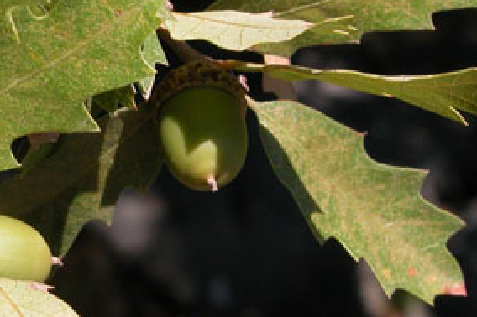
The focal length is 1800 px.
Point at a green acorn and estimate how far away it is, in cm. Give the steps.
Pixel: (202, 124)
Opposite edges: (193, 62), (210, 190)
Size in pixels = √((210 - 193)² + (190 - 62)²) = 129 px
Physical size ≈ 1.9 cm
Distance from the camera = focal length · physical size / size in pixels = 1800 · 1.9 / 129 = 26.5 cm
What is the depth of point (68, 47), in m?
0.24
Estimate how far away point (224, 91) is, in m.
0.27
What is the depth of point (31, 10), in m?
0.24
